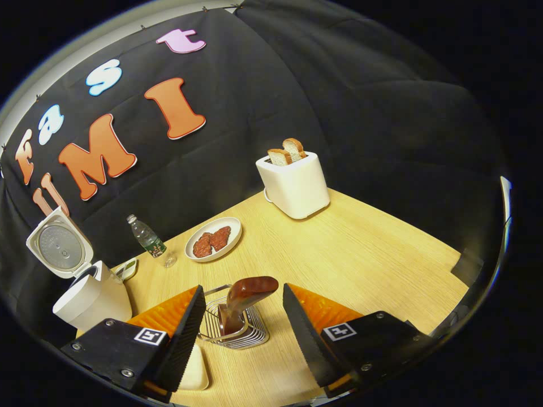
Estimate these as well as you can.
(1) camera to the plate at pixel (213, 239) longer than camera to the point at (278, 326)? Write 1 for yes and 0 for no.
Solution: 1
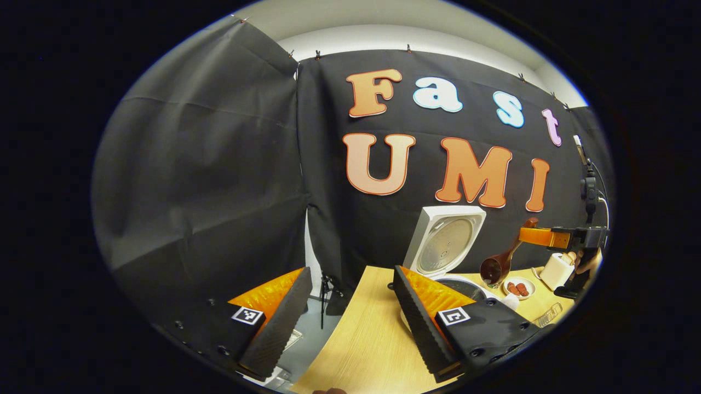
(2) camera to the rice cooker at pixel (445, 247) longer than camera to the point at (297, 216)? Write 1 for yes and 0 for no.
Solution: 0
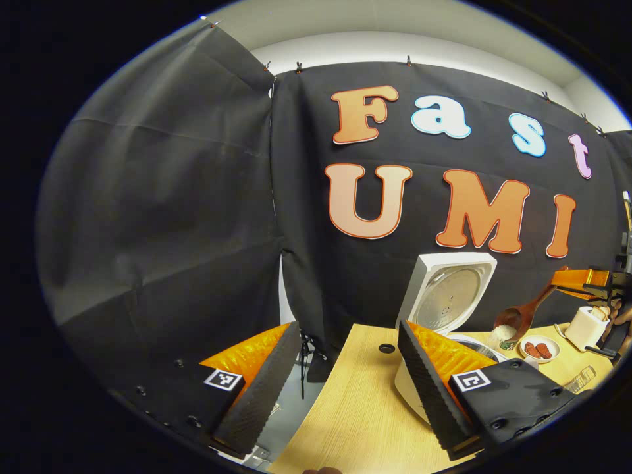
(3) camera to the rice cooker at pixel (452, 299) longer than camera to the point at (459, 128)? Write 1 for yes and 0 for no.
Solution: 0
